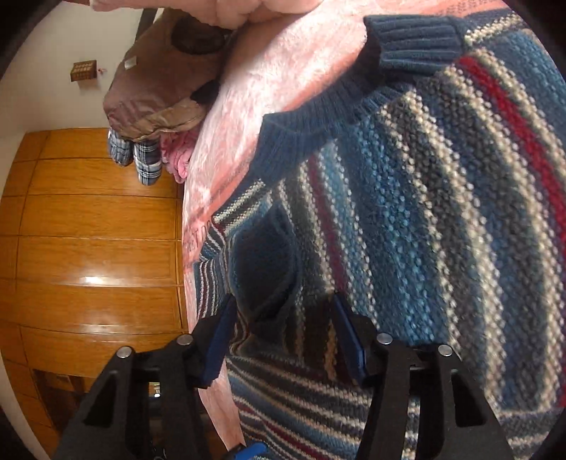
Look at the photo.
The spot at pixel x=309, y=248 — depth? 14 centimeters
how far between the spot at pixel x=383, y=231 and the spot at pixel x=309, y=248 5 centimeters
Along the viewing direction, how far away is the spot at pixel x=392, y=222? 9 centimeters
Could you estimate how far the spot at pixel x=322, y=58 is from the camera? 15 centimeters
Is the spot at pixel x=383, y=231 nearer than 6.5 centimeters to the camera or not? no
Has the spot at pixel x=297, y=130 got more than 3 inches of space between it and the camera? yes
